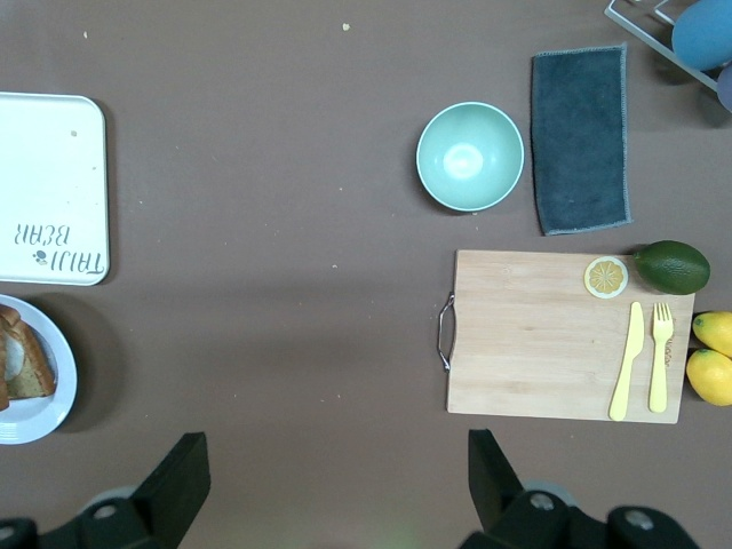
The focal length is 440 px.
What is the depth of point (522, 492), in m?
0.111
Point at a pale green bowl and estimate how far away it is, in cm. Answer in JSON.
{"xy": [471, 145], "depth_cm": 58.4}
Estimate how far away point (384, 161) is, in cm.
60.8
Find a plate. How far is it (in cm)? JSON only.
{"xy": [29, 420], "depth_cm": 66.2}
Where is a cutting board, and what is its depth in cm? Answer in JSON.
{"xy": [540, 343], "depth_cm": 62.2}
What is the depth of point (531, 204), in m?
0.608
